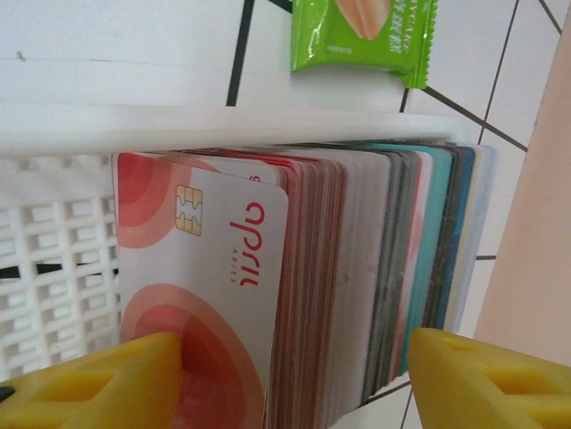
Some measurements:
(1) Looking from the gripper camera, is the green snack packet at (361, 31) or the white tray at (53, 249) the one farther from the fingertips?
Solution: The green snack packet.
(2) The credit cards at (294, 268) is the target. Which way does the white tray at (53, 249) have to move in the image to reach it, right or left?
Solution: Right.
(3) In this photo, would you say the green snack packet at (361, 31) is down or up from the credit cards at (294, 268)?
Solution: Up.
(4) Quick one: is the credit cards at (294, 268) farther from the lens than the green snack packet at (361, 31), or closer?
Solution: Closer.
